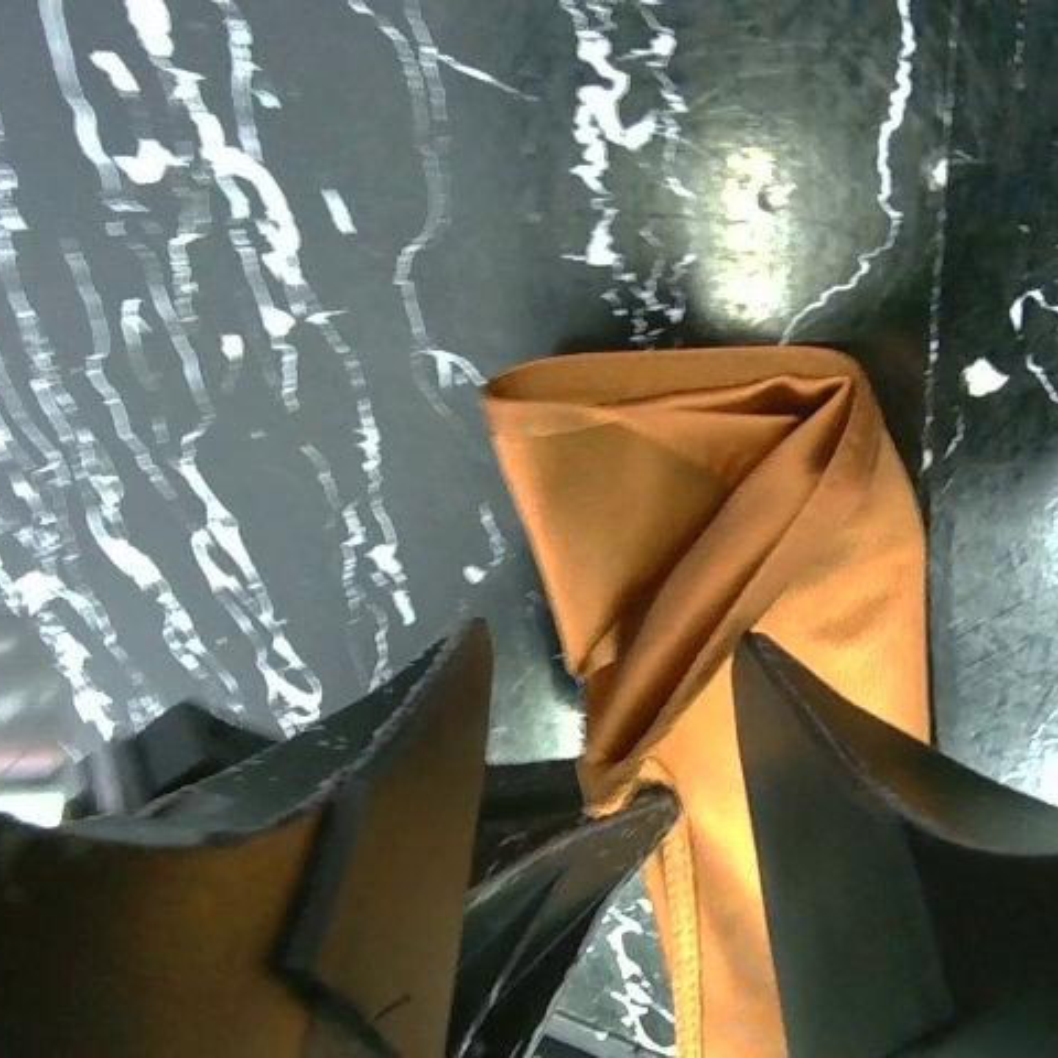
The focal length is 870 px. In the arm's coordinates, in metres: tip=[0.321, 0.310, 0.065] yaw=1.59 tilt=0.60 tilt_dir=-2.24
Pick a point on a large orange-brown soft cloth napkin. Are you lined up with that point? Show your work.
Large orange-brown soft cloth napkin: pixel (708, 494)
Going straight down, the gripper lands at: (657, 589)
Error right in the picture ≈ 0.005 m
Error up in the picture ≈ 0.017 m
Picture right, in the arm's axes = (cos(yaw), sin(yaw)) = (cos(1.59), sin(1.59)) = (-0.019, 1.000)
Picture up, in the arm's axes = (-sin(yaw), cos(yaw)) = (-1.000, -0.019)
Move = error right · picture right + error up · picture up = 0.005 · (-0.019, 1.000) + 0.017 · (-1.000, -0.019) = (-0.017, 0.005) m
Target = tip + move = (0.321, 0.310) + (-0.017, 0.005) = (0.304, 0.315) m
Distance to move = √((-0.017)² + 0.005²) = 0.018 m
Lined up (within 0.02 m)? 0.018 < 0.02, so yes
